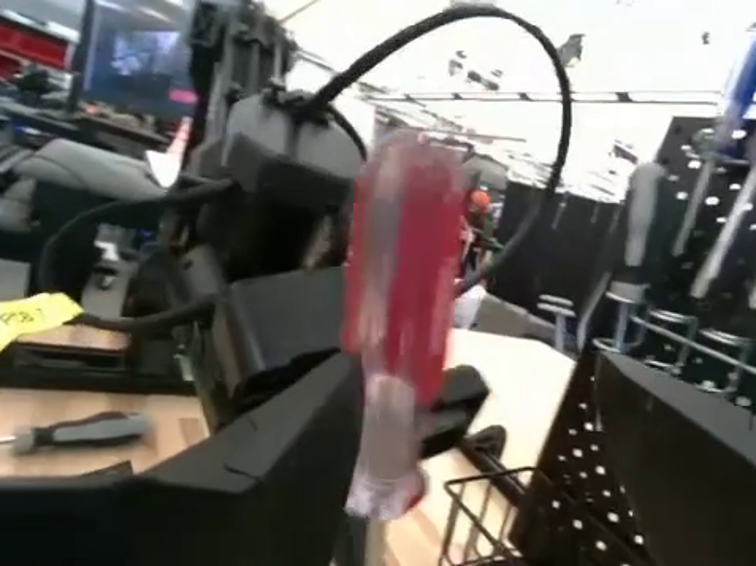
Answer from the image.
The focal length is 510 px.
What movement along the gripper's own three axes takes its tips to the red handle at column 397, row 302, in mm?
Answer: left 19 millimeters, up 14 millimeters and forward 7 millimeters
